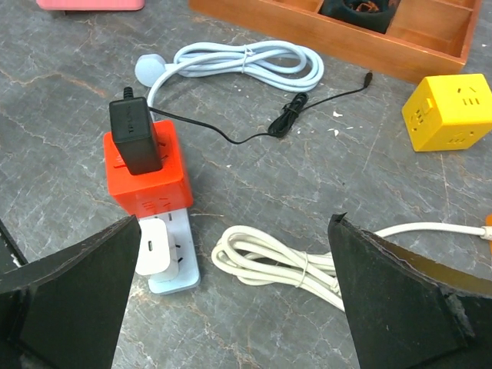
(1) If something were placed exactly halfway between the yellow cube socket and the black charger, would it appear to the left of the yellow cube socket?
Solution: yes
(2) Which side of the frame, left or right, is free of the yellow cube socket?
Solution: left
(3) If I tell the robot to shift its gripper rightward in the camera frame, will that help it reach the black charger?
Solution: no
